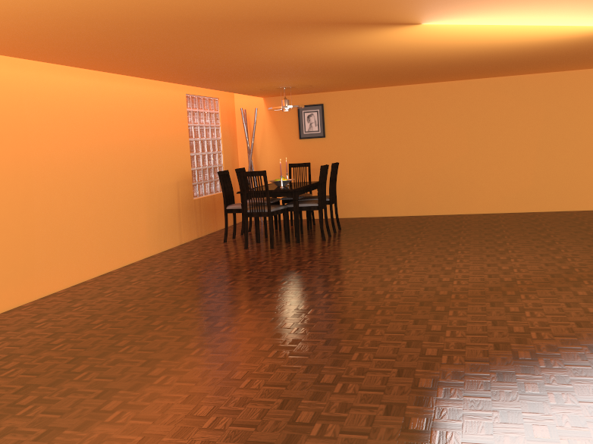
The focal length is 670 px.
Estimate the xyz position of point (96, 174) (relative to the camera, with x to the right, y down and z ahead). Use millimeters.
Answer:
(-1770, -420, 5877)

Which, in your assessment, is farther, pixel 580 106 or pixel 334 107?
pixel 334 107

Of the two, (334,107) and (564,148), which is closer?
(564,148)

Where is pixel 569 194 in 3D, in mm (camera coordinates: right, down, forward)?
(3357, -345, 8444)

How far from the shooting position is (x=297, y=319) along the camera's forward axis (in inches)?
159

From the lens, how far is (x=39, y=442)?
250 centimetres

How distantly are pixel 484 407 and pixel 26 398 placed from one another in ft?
6.36

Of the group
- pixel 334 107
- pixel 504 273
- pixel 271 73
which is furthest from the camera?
pixel 334 107

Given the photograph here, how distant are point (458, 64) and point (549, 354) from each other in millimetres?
4077

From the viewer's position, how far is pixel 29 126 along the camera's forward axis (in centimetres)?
498

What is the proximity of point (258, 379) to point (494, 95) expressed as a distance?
256 inches

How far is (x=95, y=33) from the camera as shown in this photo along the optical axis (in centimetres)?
358

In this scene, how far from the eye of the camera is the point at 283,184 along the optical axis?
759 centimetres

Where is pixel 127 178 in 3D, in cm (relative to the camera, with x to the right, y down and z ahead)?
(-163, -42, 641)

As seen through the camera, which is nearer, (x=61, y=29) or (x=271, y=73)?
(x=61, y=29)

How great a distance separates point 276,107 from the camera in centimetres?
771

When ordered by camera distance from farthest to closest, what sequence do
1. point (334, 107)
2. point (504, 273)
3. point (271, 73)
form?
point (334, 107) > point (271, 73) > point (504, 273)

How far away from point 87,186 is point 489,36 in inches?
136

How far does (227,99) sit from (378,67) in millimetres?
3282

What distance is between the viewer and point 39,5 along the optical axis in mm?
2837

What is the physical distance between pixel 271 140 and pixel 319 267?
13.0 feet

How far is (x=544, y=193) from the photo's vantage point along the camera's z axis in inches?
335

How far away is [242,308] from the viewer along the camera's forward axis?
439 centimetres
